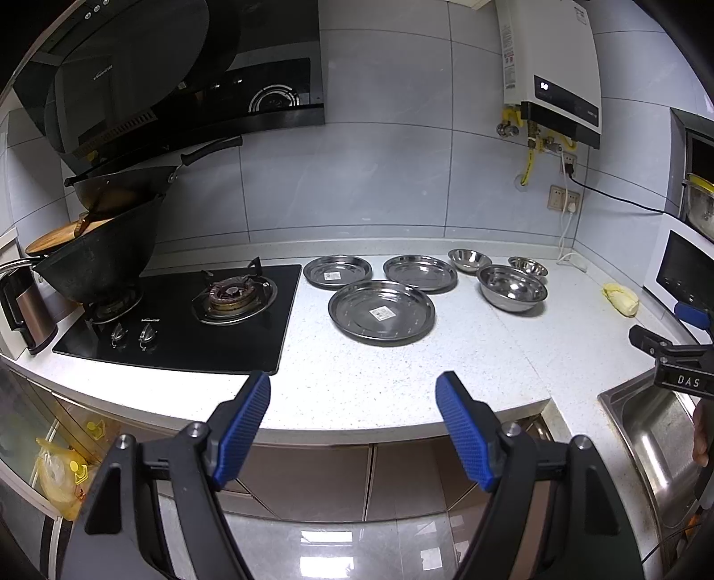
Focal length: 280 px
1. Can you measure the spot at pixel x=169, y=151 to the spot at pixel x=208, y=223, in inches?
10.0 inches
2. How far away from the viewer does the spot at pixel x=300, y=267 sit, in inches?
27.7 inches
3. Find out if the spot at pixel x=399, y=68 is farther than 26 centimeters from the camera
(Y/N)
Y
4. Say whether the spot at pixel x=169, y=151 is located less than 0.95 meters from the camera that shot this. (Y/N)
Y
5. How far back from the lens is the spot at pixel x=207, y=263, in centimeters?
74.4 centimeters
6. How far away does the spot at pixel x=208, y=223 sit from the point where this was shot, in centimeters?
70.4 centimeters
